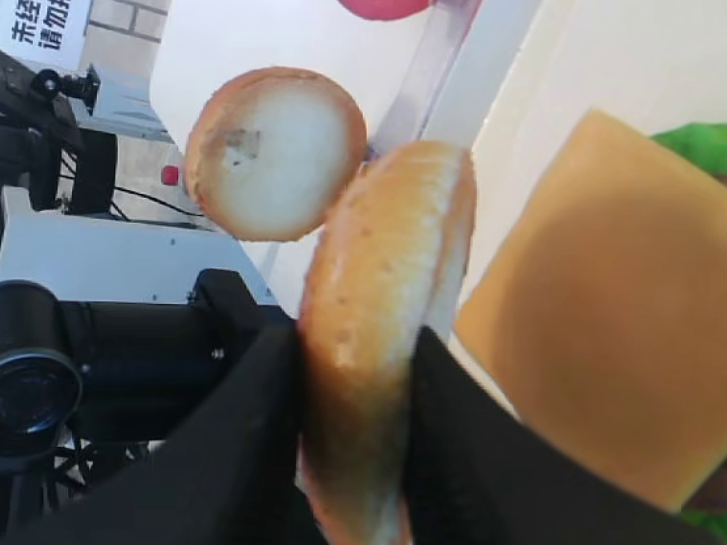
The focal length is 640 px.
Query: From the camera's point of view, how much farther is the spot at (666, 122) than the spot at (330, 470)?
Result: ~4 in
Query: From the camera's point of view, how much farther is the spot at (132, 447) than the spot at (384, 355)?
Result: ~15 in
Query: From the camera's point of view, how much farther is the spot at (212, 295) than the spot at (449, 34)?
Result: ~8 in
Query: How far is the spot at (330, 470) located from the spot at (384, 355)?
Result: ~1 in
